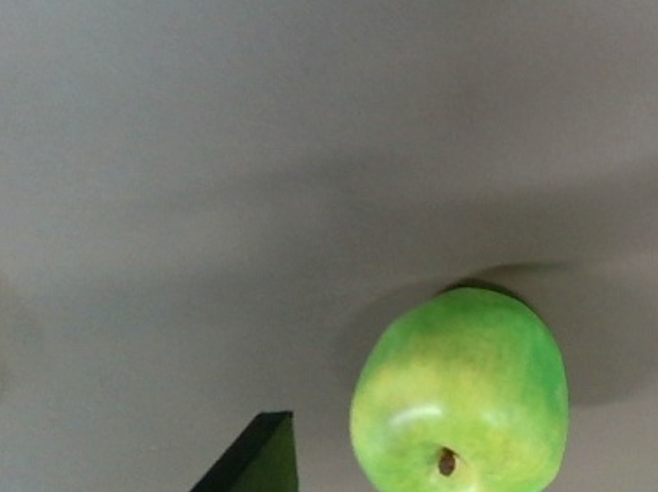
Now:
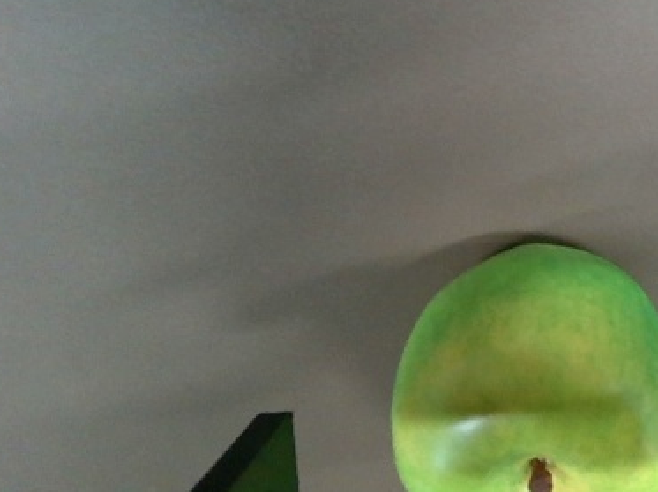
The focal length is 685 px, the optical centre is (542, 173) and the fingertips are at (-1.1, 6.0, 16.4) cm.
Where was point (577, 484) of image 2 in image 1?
[472, 467]
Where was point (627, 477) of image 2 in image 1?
[501, 465]
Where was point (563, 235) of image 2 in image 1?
[496, 281]
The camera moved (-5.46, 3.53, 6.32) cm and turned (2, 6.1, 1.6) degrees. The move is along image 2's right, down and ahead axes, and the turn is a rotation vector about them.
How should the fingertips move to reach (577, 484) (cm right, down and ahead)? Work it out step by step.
Match in image 1: (472, 467)
Lens distortion: small
Corrected for the turn = (472, 467) rotated by (-2, -6.1, -1.6) degrees = (404, 504)
Parallax in x = 404 − 577 = -173 px
Pixels from centre = 404 − 542 = -138 px
Depth = (focal length × move right − pixels from centre × move ahead) ÷ parallax = (685 × (-5.46) − (-138) × 6.32) ÷ (-173) = (-3740.1 − (-872.16)) ÷ (-173) = -2867.94 ÷ (-173) = 16.6 cm
Right of the camera = (x − centre x) × depth ÷ focal length = (577 − 542) × 16.6 ÷ 685 = 0.8 cm
Down from the camera = (y − centre y) × depth ÷ focal length = (484 − 173) × 16.6 ÷ 685 = 7.5 cm
From the fingertips = (right, down, depth) − fingertips = (0.8, 7.5, 16.6) − (-1.1, 6.0, 16.4) = (1.9, 1.5, 0.2) cm
If I closed now, would that point be between the fingertips? maybe
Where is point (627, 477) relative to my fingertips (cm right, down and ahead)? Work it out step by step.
Match in image 1: (501, 465)
Lens distortion: small
Corrected for the turn = (501, 465) rotated by (-2, -6.1, -1.6) degrees = (435, 499)
Parallax in x = 435 − 627 = -192 px
Pixels from centre = 435 − 542 = -107 px
Depth = (focal length × move right − pixels from centre × move ahead) ÷ parallax = (685 × (-5.46) − (-107) × 6.32) ÷ (-192) = (-3740.1 − (-676.24)) ÷ (-192) = -3063.86 ÷ (-192) = 16.0 cm
Right of the camera = (x − centre x) × depth ÷ focal length = (627 − 542) × 16.0 ÷ 685 = 2.0 cm
Down from the camera = (y − centre y) × depth ÷ focal length = (477 − 173) × 16.0 ÷ 685 = 7.1 cm
From the fingertips = (right, down, depth) − fingertips = (2.0, 7.1, 16.0) − (-1.1, 6.0, 16.4) = (3.1, 1.1, -0.4) cm
If I closed now, would that point be between the fingertips? maybe
